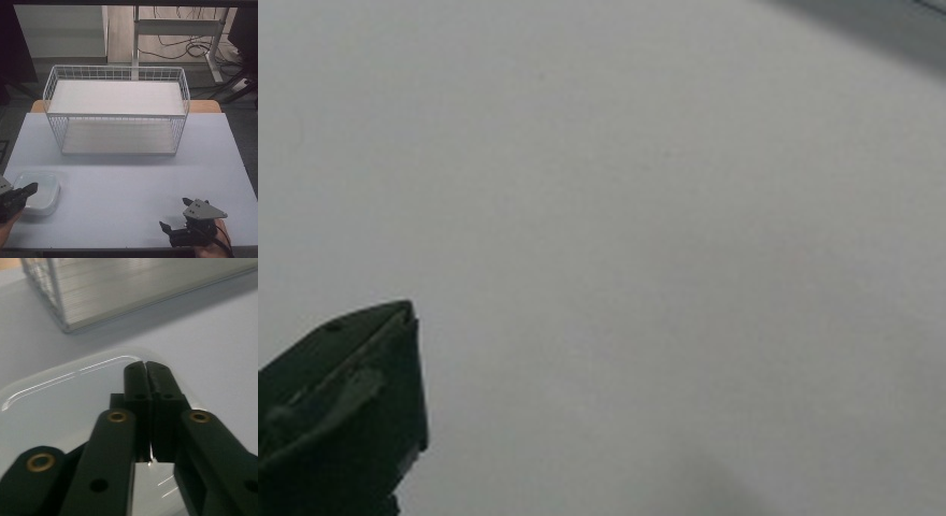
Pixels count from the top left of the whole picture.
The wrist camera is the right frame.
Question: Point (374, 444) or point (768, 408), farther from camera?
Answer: Point (768, 408)

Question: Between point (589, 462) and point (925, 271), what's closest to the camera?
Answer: Point (589, 462)

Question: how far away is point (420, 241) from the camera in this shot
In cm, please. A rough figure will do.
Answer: 20 cm

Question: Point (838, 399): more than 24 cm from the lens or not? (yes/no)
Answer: No

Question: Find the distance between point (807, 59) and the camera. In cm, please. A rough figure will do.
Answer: 25 cm

